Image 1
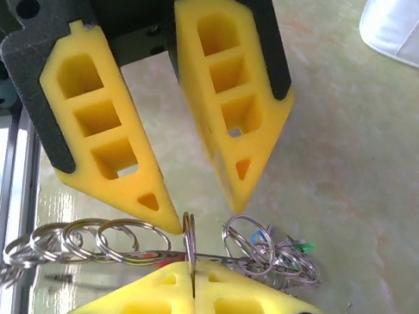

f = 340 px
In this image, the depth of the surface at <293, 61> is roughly 358 millimetres.
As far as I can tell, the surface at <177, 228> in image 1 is 97 millimetres from the camera.
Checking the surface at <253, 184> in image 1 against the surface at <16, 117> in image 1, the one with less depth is the surface at <253, 184> in image 1.
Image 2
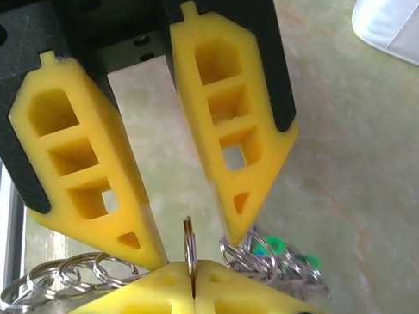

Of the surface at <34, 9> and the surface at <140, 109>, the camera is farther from the surface at <140, 109>.
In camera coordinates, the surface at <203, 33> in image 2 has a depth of 80 millimetres.
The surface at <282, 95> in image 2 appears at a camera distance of 87 millimetres.
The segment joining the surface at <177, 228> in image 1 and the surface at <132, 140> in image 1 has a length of 29 millimetres.
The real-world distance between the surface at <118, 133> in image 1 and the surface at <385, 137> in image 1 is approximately 295 millimetres.
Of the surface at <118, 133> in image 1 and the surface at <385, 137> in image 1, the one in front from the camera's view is the surface at <118, 133> in image 1.
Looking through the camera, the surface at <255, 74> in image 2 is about 85 millimetres away.
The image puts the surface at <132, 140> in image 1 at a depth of 90 millimetres.
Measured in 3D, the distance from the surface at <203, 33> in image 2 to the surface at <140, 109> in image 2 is 245 millimetres.
